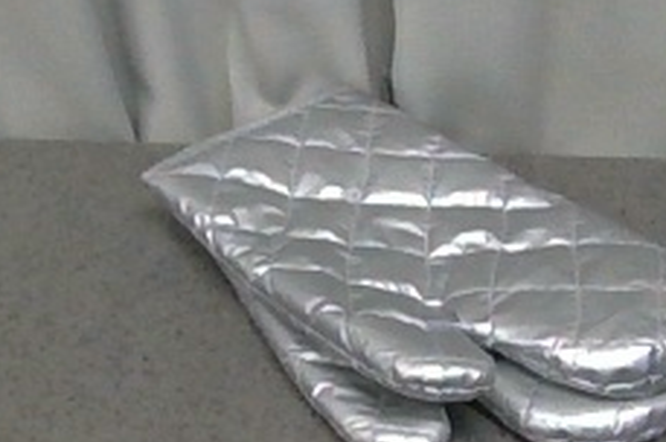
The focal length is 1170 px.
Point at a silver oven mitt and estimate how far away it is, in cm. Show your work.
Position in the image: (396, 254)
Endpoints: (161, 165), (665, 426)
Size in pixels = sqrt((665 - 161)**2 + (426 - 165)**2) = 568 px
True size ~ 27.7 cm
Distance = focal length * true size / size in pixels = 1170 * 27.7 / 568 = 57.1 cm
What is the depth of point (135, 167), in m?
0.669
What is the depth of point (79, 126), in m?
0.688
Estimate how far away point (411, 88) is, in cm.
66.0
